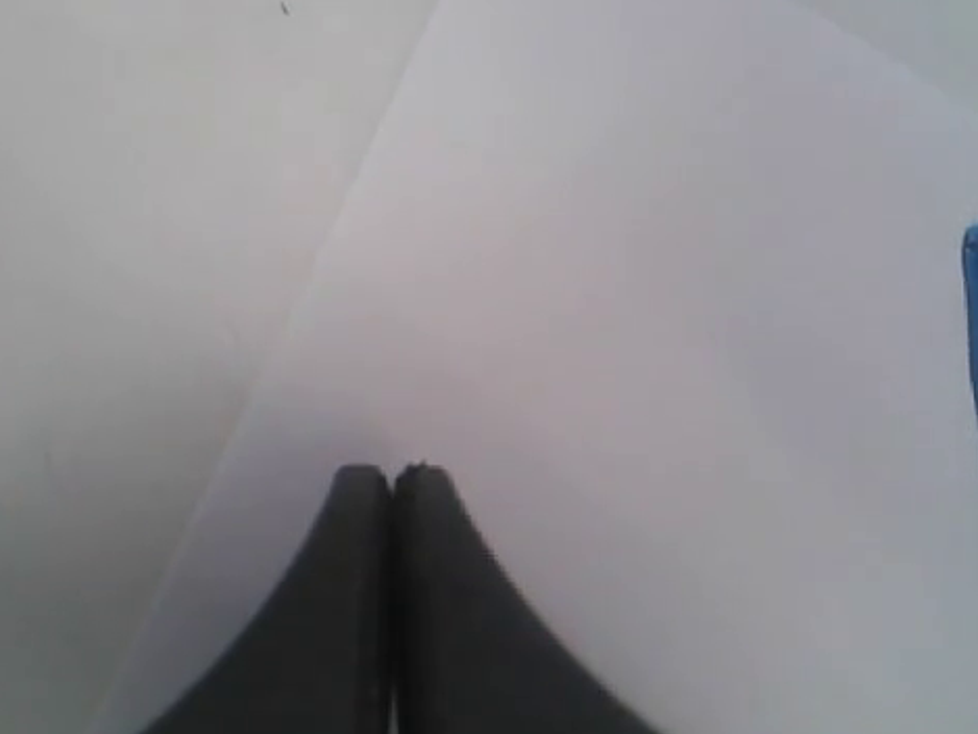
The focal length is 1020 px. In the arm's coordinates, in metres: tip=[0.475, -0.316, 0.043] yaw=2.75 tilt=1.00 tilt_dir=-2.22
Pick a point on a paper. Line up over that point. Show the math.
Paper: pixel (653, 338)
Where the gripper would land: (365, 565)
Offset right in the image ≈ 0.049 m
Offset up in the image ≈ 0.042 m
Image right, in the arm's axes = (cos(yaw), sin(yaw)) = (cos(2.75), sin(2.75)) = (-0.924, 0.382)
Image up, in the arm's axes = (-sin(yaw), cos(yaw)) = (-0.382, -0.924)
Move = offset right × image right + offset up × image up = 0.049 × (-0.924, 0.382) + 0.042 × (-0.382, -0.924) = (-0.061, -0.020) m
New position = tip + move = (0.475, -0.316) + (-0.061, -0.020) = (0.414, -0.336) m
Distance to move = √((-0.061)² + (-0.020)²) = 0.064 m
Lined up to begin with (within 0.02 m)? 0.064 ≥ 0.02, so no
